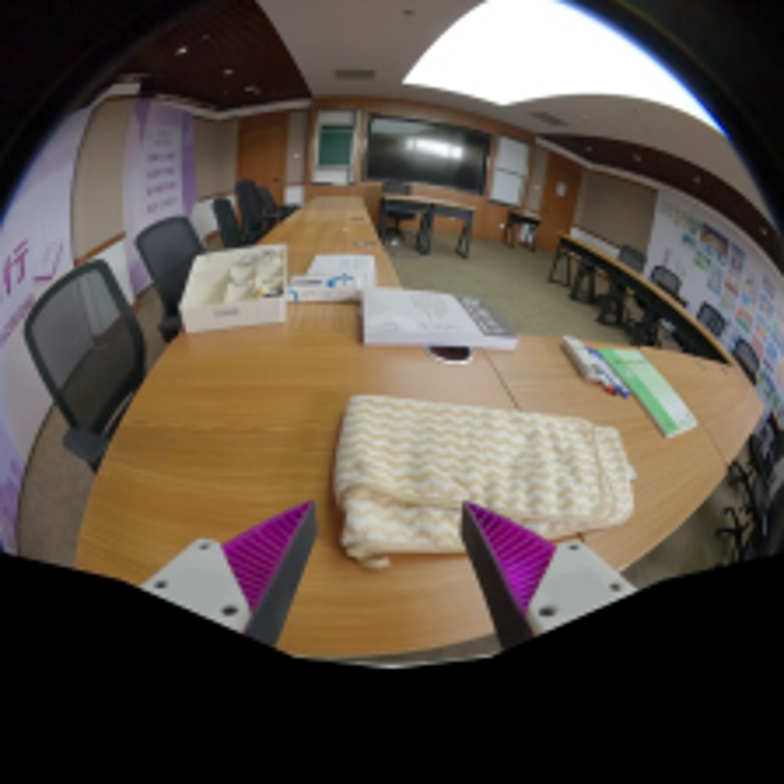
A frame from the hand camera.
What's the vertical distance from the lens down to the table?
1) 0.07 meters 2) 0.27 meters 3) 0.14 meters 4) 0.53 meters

2) 0.27 meters

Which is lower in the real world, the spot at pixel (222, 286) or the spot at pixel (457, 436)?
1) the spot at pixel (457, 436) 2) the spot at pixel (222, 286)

1) the spot at pixel (457, 436)

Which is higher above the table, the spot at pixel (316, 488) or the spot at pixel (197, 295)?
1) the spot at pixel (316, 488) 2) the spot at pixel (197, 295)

2) the spot at pixel (197, 295)

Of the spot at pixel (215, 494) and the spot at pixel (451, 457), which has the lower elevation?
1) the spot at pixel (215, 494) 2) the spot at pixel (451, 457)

1) the spot at pixel (215, 494)

